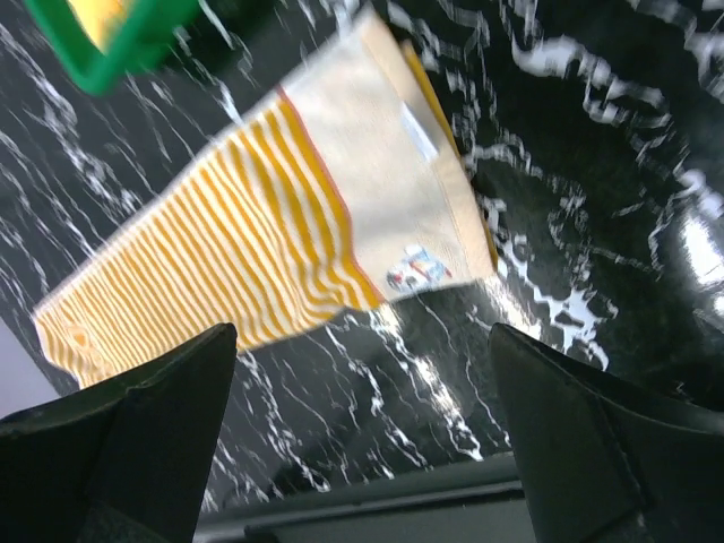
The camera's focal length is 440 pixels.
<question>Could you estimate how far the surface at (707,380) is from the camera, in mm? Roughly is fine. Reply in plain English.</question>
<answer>Maybe 261 millimetres.</answer>
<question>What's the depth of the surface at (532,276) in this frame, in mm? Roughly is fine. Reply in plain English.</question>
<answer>The surface at (532,276) sits about 289 millimetres away.</answer>
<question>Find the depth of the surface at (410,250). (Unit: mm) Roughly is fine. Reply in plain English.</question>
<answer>That's 295 millimetres.</answer>
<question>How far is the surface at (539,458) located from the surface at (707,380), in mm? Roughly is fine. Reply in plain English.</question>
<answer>approx 223 millimetres</answer>
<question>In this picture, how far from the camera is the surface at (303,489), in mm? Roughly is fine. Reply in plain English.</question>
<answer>522 millimetres, roughly.</answer>
